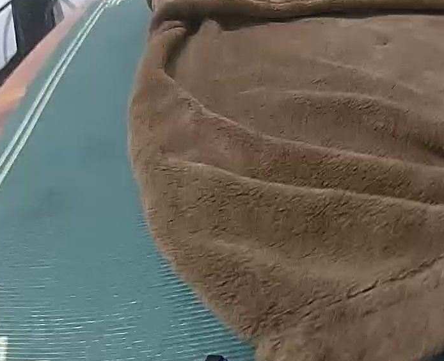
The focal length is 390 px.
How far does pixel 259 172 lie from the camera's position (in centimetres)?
17.3

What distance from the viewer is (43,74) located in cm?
40.2

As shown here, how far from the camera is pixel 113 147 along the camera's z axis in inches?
9.40

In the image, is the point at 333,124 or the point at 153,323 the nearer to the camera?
the point at 153,323

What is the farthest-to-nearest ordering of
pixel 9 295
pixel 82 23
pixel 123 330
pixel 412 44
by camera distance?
pixel 82 23 > pixel 412 44 > pixel 9 295 > pixel 123 330

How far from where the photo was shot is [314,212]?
0.145 metres

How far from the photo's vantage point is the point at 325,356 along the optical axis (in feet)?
0.345

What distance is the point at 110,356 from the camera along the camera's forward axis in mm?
131

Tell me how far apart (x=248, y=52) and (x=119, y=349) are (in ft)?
0.718

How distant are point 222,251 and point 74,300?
0.227 feet

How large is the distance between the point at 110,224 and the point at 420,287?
14.0cm

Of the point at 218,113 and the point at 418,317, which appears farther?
the point at 218,113

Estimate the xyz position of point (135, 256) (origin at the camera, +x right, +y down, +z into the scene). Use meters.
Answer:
(-0.038, 0.031, 0.166)

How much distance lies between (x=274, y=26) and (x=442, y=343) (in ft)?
0.924

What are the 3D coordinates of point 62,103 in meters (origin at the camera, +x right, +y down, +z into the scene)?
(-0.138, -0.070, 0.318)

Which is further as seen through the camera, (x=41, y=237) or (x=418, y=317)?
(x=41, y=237)

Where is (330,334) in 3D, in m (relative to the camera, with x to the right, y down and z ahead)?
(0.032, 0.047, 0.110)

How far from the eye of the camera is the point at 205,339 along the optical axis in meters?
0.130

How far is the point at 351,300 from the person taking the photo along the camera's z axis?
11.7 cm

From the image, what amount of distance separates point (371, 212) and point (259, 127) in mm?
84

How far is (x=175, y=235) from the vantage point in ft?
0.513

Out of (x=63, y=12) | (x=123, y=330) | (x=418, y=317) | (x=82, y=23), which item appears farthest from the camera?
(x=63, y=12)

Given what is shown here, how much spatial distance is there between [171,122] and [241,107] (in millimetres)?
40
